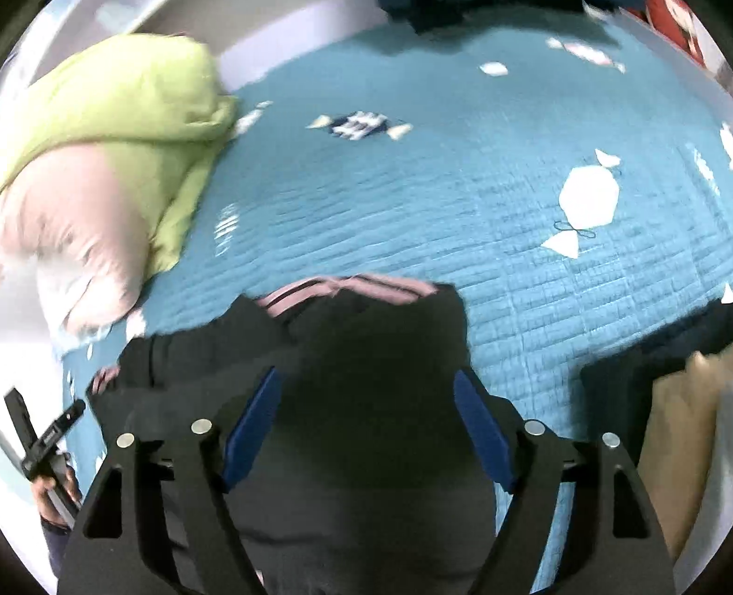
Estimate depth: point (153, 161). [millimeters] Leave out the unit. 331
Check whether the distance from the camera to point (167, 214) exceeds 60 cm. no
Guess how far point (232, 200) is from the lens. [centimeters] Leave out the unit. 43.4
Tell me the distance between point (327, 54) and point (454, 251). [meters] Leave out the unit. 0.636
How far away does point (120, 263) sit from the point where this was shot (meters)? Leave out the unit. 0.327
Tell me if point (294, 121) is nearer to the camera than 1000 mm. yes
